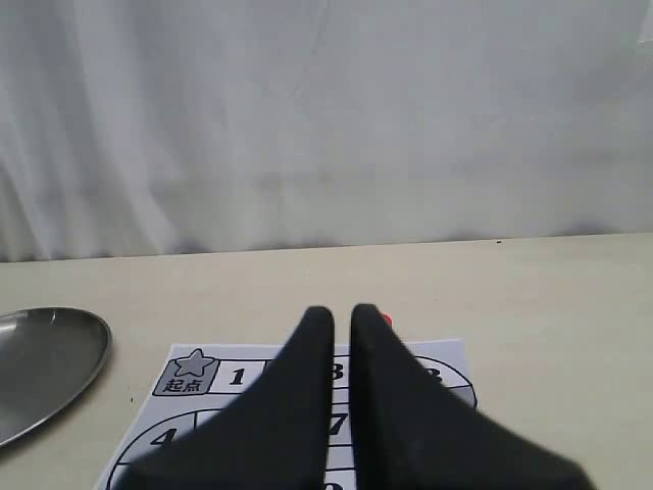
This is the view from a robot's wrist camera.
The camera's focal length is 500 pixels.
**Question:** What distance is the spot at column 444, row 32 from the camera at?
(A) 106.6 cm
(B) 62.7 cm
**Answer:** (B) 62.7 cm

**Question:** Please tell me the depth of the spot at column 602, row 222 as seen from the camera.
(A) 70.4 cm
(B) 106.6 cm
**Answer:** (A) 70.4 cm

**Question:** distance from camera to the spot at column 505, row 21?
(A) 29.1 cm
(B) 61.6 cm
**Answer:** (B) 61.6 cm

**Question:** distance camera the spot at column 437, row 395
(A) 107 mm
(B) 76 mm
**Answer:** (B) 76 mm

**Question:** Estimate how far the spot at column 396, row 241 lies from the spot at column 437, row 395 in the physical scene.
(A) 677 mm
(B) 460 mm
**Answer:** (A) 677 mm

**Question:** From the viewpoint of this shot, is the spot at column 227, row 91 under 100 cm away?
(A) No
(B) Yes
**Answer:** (B) Yes

